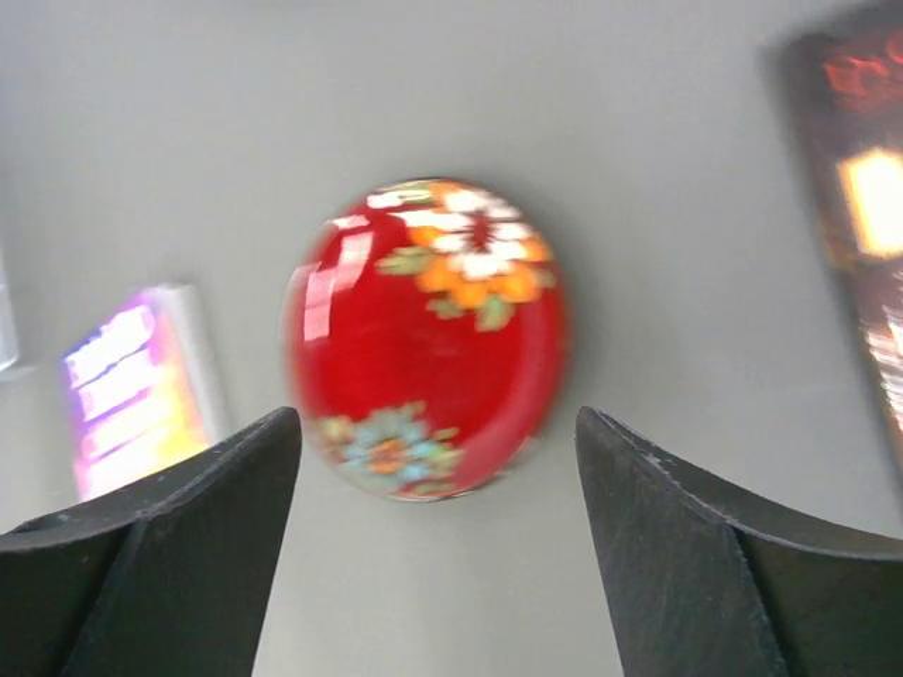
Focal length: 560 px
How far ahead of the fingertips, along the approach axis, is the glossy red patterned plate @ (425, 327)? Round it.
10 cm.

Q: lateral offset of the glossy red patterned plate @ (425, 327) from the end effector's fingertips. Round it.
Left 1 cm.

